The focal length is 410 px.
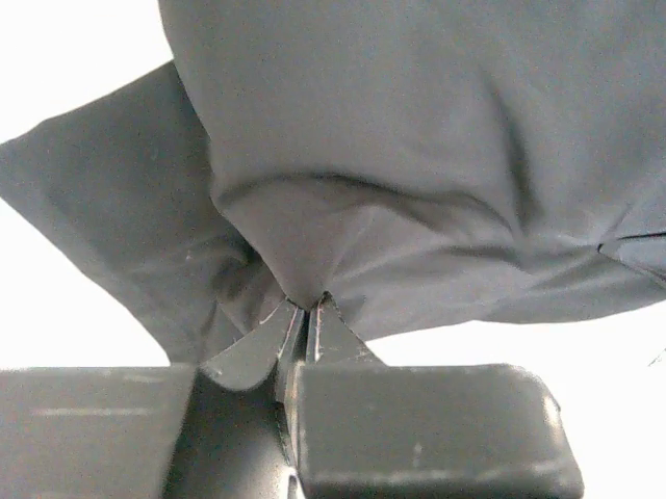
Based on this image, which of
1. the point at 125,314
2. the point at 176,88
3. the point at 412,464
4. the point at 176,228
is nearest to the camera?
the point at 412,464

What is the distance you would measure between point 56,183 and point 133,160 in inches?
1.38

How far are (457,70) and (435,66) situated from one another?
10 mm

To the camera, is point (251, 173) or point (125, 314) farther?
point (125, 314)

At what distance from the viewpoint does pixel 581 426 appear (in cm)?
67.1

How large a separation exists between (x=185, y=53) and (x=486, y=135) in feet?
0.454

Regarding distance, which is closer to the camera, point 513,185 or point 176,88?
point 176,88

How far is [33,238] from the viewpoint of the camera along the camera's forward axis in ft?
0.652

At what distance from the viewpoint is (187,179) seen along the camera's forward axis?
18.9 centimetres

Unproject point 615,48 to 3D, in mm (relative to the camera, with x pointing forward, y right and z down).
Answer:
(180, 130, -92)

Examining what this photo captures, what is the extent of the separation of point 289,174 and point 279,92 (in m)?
0.037

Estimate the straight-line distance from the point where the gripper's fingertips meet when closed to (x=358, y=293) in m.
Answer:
0.081

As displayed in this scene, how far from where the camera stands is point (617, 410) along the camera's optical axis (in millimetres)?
666

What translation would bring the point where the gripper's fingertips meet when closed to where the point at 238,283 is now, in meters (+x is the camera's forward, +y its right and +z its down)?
(0.068, -0.041, -0.001)

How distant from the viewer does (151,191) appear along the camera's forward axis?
188 mm

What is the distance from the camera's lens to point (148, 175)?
0.603 feet

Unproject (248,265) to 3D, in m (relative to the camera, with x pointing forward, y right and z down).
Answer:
(0.213, -0.040, 0.006)

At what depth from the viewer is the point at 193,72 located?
6.27 inches

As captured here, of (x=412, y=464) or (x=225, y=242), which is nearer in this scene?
(x=412, y=464)

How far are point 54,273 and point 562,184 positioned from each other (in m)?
0.276

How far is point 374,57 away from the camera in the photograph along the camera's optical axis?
0.164m

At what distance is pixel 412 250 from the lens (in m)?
0.221

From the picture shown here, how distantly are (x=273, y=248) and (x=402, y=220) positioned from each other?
0.070m

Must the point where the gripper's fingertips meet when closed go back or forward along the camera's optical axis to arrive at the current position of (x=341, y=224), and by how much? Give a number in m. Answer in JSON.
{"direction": "forward", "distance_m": 0.043}

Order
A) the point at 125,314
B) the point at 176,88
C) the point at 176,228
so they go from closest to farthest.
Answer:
the point at 176,88
the point at 176,228
the point at 125,314

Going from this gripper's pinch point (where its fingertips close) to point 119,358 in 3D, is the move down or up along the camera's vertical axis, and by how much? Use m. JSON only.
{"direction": "down", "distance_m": 0.054}

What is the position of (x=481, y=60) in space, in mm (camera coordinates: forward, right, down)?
(175, 67, -83)
